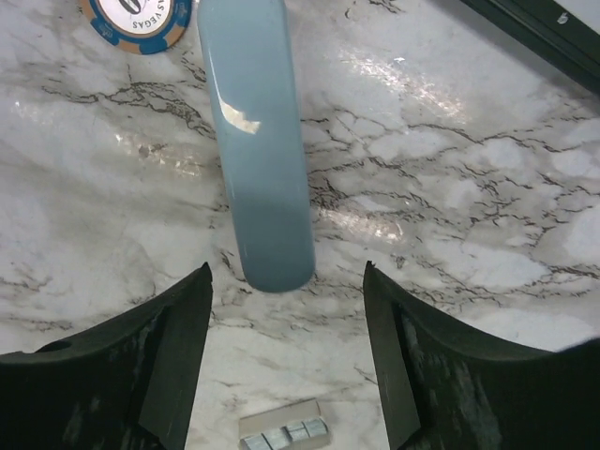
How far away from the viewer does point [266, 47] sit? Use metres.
Depth: 0.111 metres.
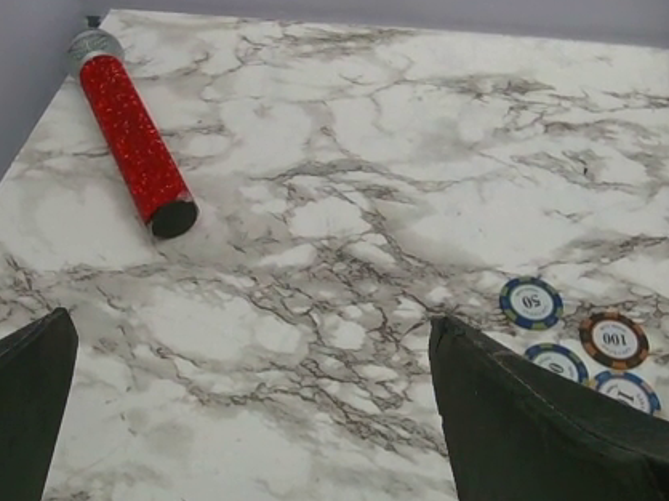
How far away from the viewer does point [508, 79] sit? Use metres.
Depth: 0.567 metres.
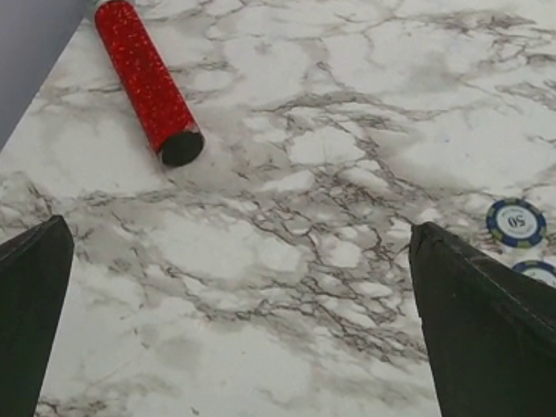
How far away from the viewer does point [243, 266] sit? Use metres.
Depth: 0.414 metres.
